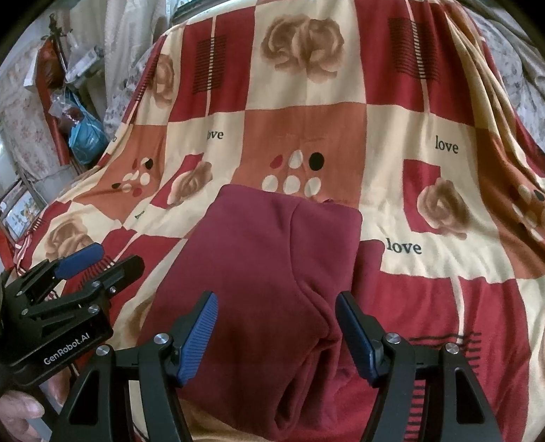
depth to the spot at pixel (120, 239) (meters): 0.358
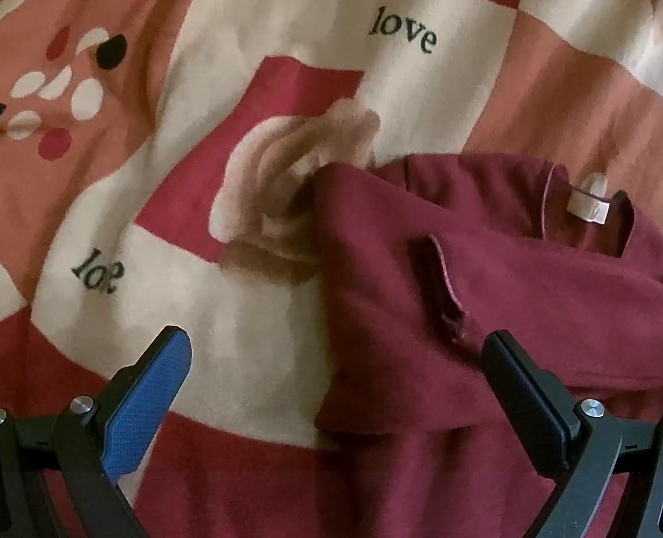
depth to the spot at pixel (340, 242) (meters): 0.168
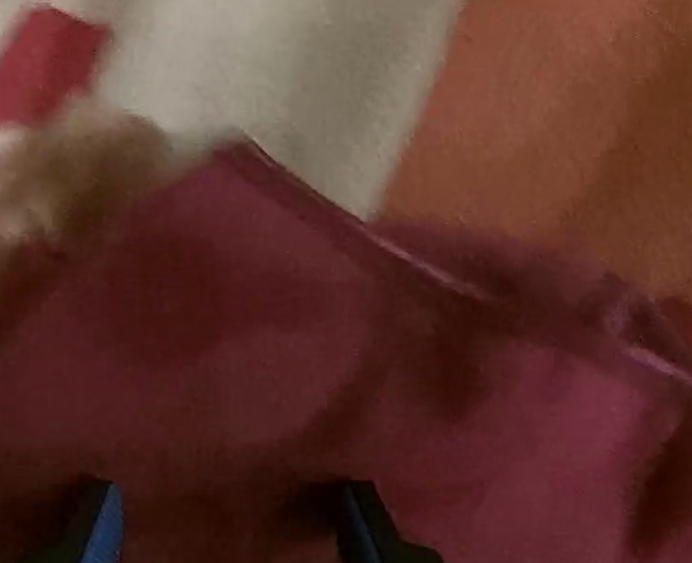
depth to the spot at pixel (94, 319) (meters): 0.132
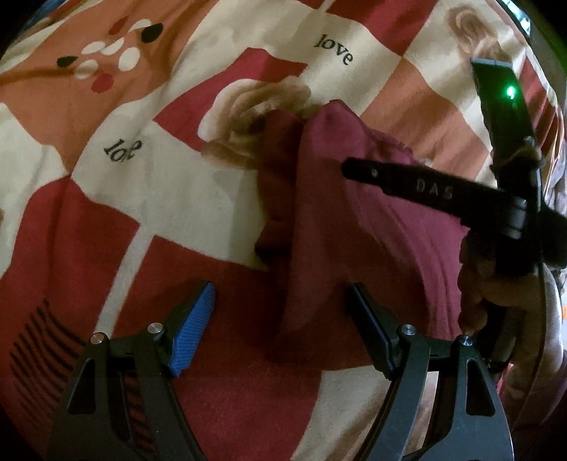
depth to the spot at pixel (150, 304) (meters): 0.096
